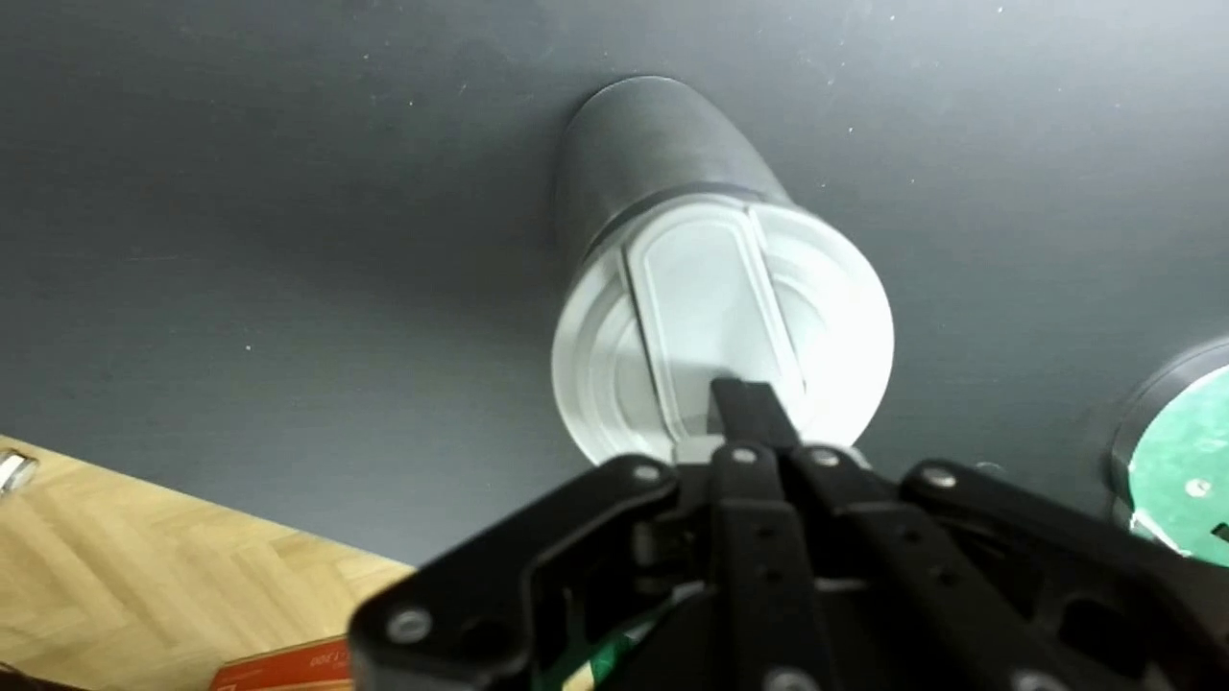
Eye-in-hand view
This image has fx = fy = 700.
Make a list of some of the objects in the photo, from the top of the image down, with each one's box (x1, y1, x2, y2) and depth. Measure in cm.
- gray tumbler with white lid: [552, 77, 894, 463], 18.4 cm
- green round lid container: [1112, 345, 1229, 566], 47.5 cm
- silver metal object: [0, 449, 39, 495], 127.3 cm

